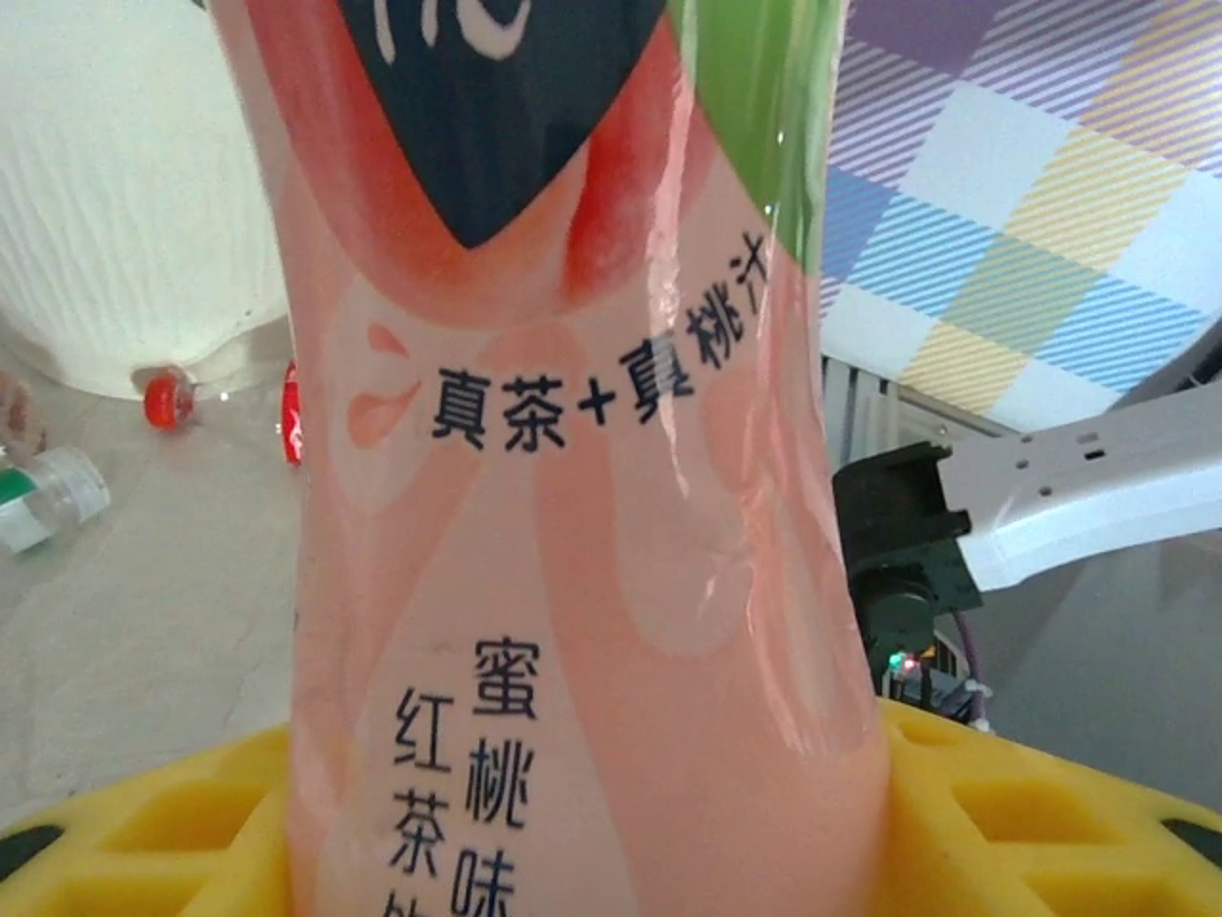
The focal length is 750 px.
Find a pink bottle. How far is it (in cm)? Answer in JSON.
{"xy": [583, 696], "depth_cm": 5.8}
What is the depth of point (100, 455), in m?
0.444
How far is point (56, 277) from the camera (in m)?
0.376
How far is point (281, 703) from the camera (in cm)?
37.7
